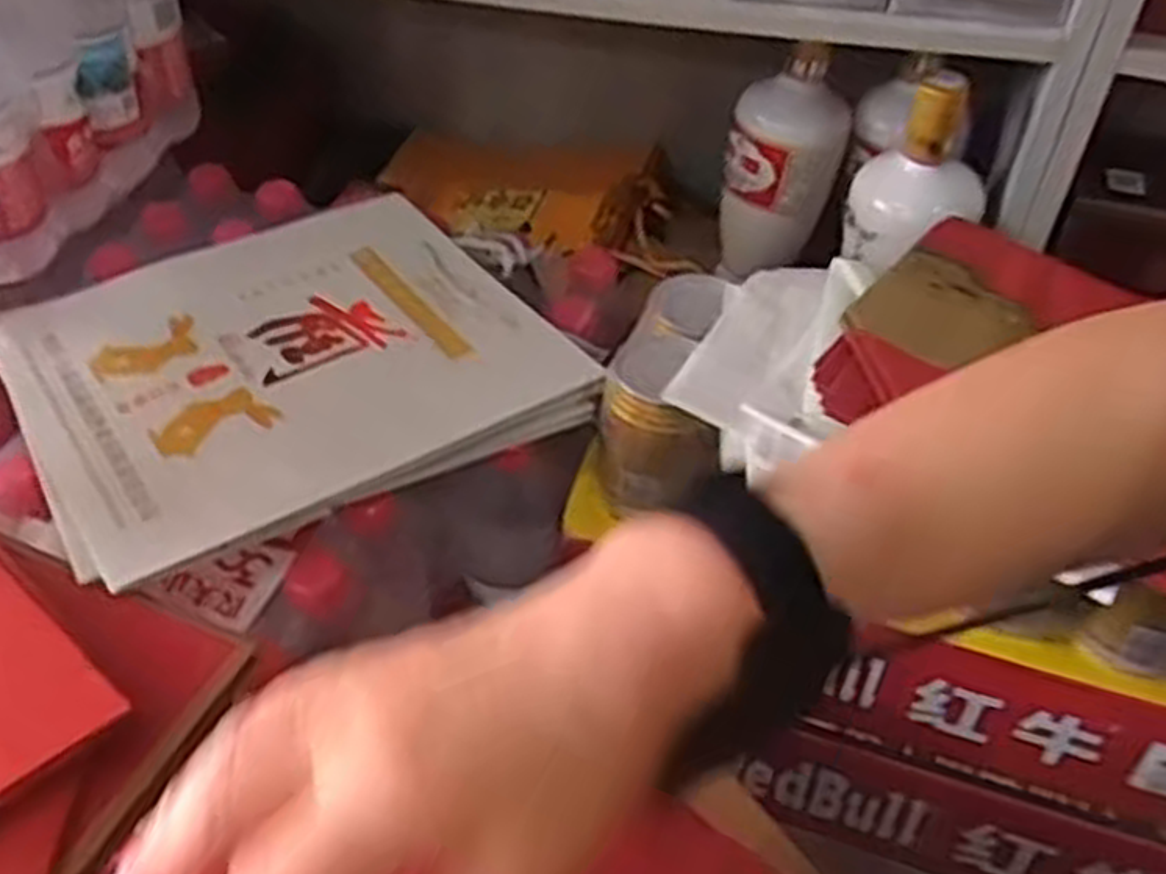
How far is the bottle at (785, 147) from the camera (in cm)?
88.4
